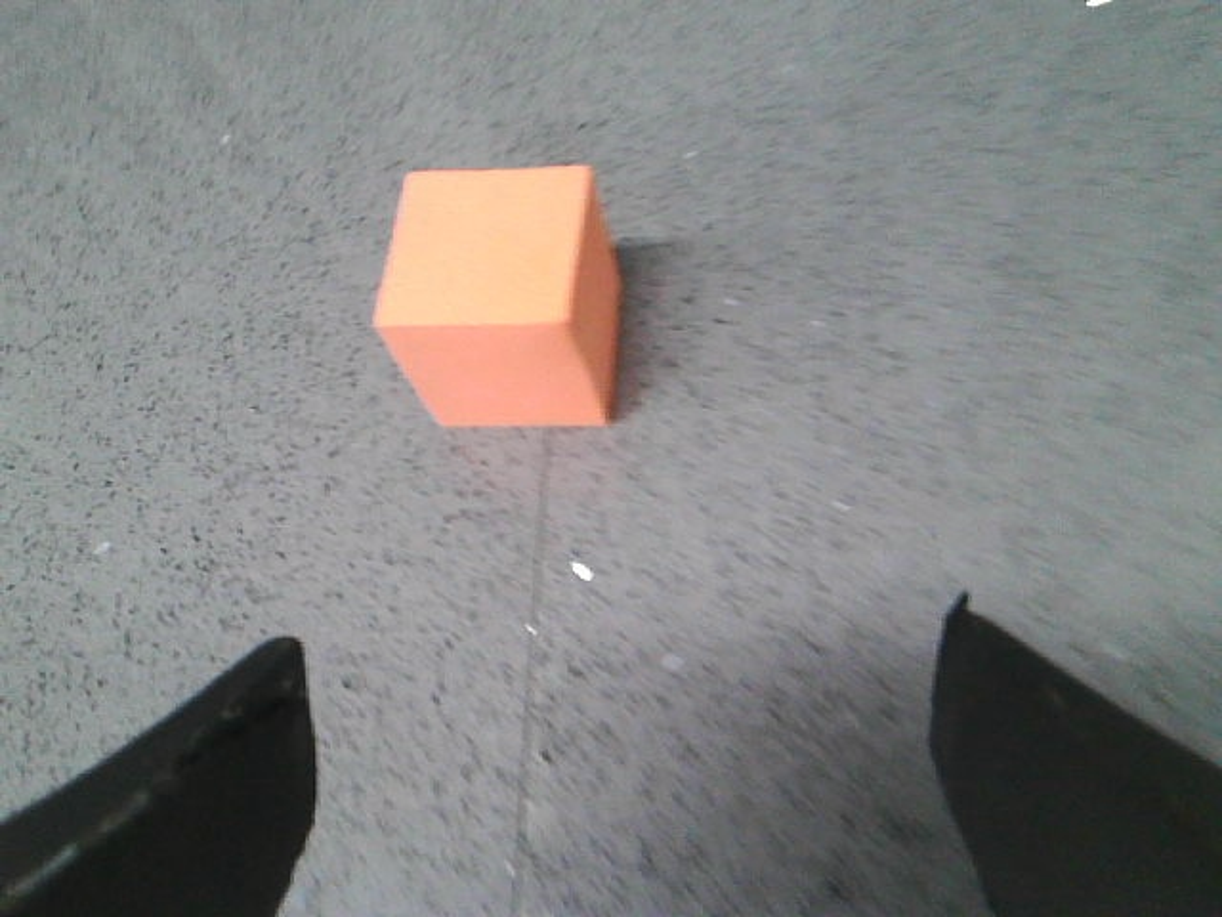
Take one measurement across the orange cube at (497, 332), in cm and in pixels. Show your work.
Physical size ≈ 8.4 cm
Edges: (497, 169), (497, 425)
Size in the image = 425 - 169 = 256 px
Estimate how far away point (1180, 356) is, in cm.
30.4
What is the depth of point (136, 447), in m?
0.346
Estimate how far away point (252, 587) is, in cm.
31.2
